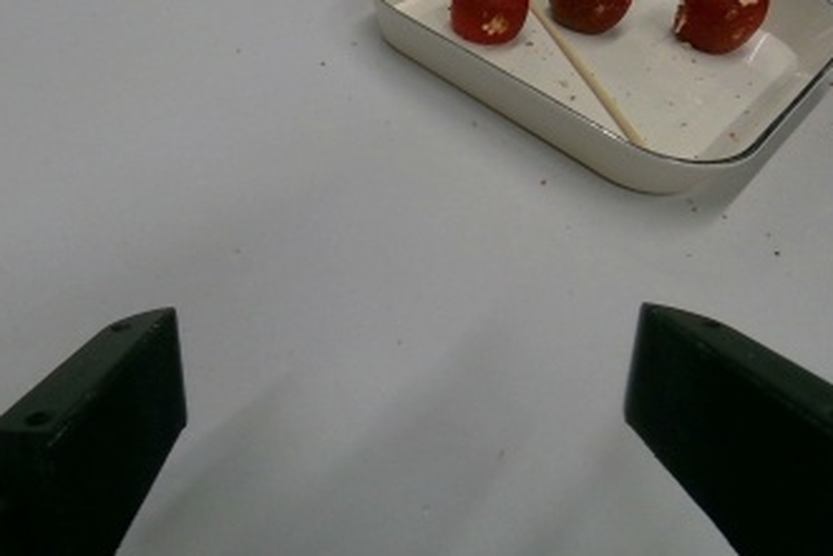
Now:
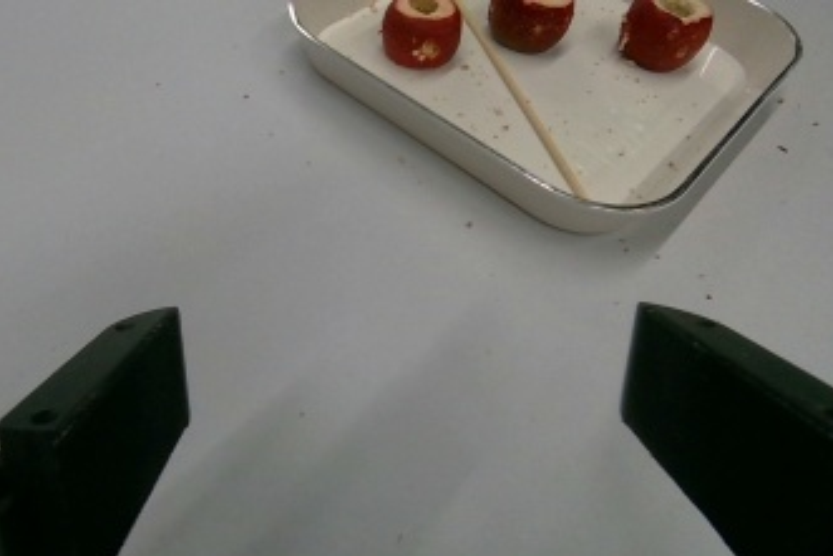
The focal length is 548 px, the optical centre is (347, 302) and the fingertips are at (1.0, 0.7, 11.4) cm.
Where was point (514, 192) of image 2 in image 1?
[585, 151]
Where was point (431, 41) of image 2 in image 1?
[501, 16]
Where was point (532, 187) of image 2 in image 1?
[604, 140]
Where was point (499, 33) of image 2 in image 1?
[562, 14]
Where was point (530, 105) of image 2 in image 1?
[594, 78]
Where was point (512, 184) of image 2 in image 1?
[583, 141]
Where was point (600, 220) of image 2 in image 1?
[670, 177]
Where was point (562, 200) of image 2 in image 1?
[633, 152]
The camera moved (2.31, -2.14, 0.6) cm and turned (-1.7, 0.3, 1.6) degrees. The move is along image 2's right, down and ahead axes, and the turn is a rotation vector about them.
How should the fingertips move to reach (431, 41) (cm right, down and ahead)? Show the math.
Match in image 1: (501, 16)
Lens distortion: small
With the camera's turn undone = (501, 16) rotated by (1.7, -0.3, -1.6) degrees = (492, -9)
Parallax in x = 492 - 431 = 61 px
Pixels from centre = 492 - 347 = 145 px
Depth = (focal length * move right - pixels from centre * move ahead) / parallax = (548 * 2.31 - 145 * 0.6) / 61 = (1265.88 - 87) / 61 = 1178.88 / 61 = 19.3 cm
Right of the camera = (x - centre x) * depth / focal length = (431 - 347) * 19.3 / 548 = 3.0 cm
Down from the camera = (y - centre y) * depth / focal length = (41 - 302) * 19.3 / 548 = -9.2 cm
Offset = (right, down, depth) - fingertips = (3.0, -9.2, 19.3) - (1.0, 0.7, 11.4) = (2.0, -9.9, 7.9) cm
Would the fingertips close on that exact spot? no
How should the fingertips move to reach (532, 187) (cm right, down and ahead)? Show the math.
Match in image 1: (604, 140)
Lens distortion: small
With the camera's turn undone = (604, 140) rotated by (1.7, -0.3, -1.6) degrees = (598, 115)
Parallax in y = 115 - 187 = -72 px
Pixels from centre = 115 - 302 = -187 px
Depth = (focal length * move down - pixels from centre * move ahead) / parallax = (548 * (-2.14) - (-187) * 0.6) / (-72) = (-1172.72 - (-112.2)) / (-72) = -1060.52 / (-72) = 14.7 cm
Right of the camera = (x - centre x) * depth / focal length = (532 - 347) * 14.7 / 548 = 5.0 cm
Down from the camera = (y - centre y) * depth / focal length = (187 - 302) * 14.7 / 548 = -3.1 cm
Offset = (right, down, depth) - fingertips = (5.0, -3.1, 14.7) - (1.0, 0.7, 11.4) = (4.0, -3.8, 3.3) cm
Would the fingertips close on that exact spot? no
